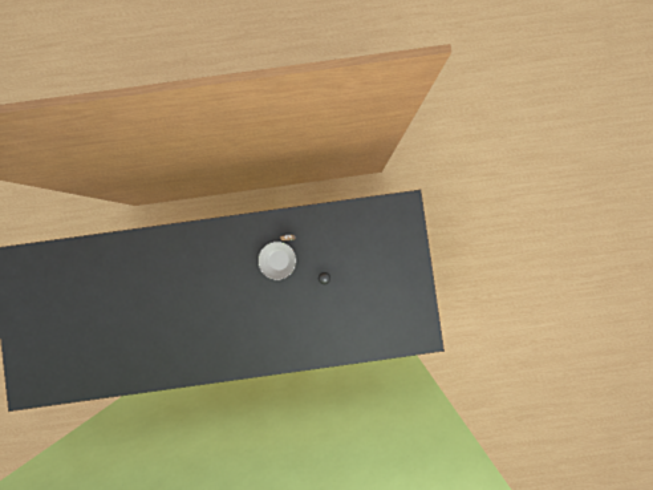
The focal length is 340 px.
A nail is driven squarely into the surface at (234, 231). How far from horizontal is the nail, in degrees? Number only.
90
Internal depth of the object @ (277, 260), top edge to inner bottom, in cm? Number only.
3
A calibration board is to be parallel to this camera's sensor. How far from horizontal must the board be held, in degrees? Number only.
2
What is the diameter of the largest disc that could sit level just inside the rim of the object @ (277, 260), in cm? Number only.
12
